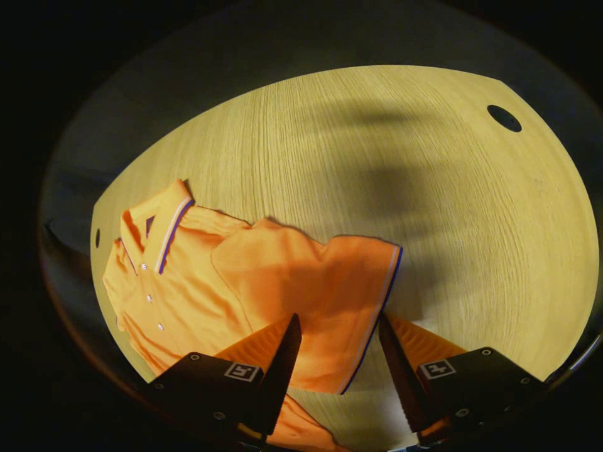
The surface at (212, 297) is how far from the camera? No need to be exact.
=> 16 cm
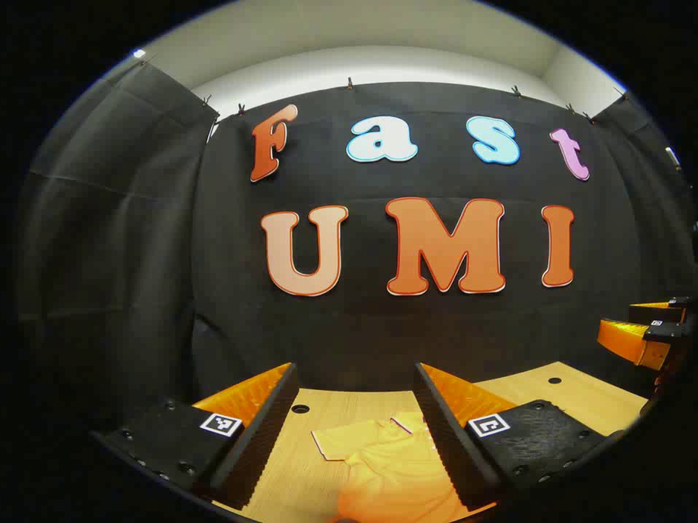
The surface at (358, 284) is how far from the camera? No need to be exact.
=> 72 cm
